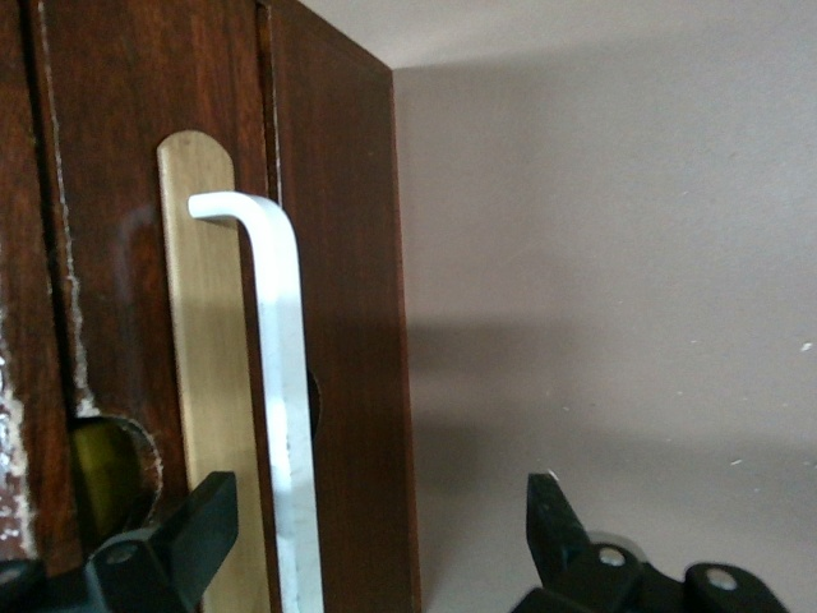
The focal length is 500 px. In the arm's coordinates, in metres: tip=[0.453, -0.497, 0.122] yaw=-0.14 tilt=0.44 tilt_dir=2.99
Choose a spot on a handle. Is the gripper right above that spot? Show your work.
Handle: pixel (284, 422)
Going straight down, the gripper lands at: (492, 402)
Gap right in the picture ≈ -0.015 m
Gap up in the picture ≈ 0.033 m (measured parallel to the ground, though from here the point appears below the landing spot)
Picture right, in the arm's axes = (cos(yaw), sin(yaw)) = (cos(-0.14), sin(-0.14)) = (0.990, -0.140)
Picture up, in the arm's axes = (-sin(yaw), cos(yaw)) = (0.140, 0.990)
Move = gap right × picture right + gap up × picture up = -0.015 × (0.990, -0.140) + 0.033 × (0.140, 0.990) = (-0.010, 0.035) m
Target = tip + move = (0.453, -0.497) + (-0.010, 0.035) = (0.443, -0.462) m
Distance to move = √((-0.010)² + 0.035²) = 0.036 m
Lined up (within 0.02 m)? 0.036 ≥ 0.02, so no
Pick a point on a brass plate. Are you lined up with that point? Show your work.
Brass plate: pixel (203, 358)
Going straight down, the gripper lands at: (492, 402)
Gap right in the picture ≈ -0.040 m
Gap up in the picture ≈ 0.051 m
Picture right, in the arm's axes = (cos(yaw), sin(yaw)) = (cos(-0.14), sin(-0.14)) = (0.990, -0.140)
Picture up, in the arm's axes = (-sin(yaw), cos(yaw)) = (0.140, 0.990)
Move = gap right × picture right + gap up × picture up = -0.040 × (0.990, -0.140) + 0.051 × (0.140, 0.990) = (-0.032, 0.056) m
Target = tip + move = (0.453, -0.497) + (-0.032, 0.056) = (0.421, -0.441) m
Distance to move = √((-0.032)² + 0.056²) = 0.064 m
Lined up (within 0.02 m)? 0.064 ≥ 0.02, so no
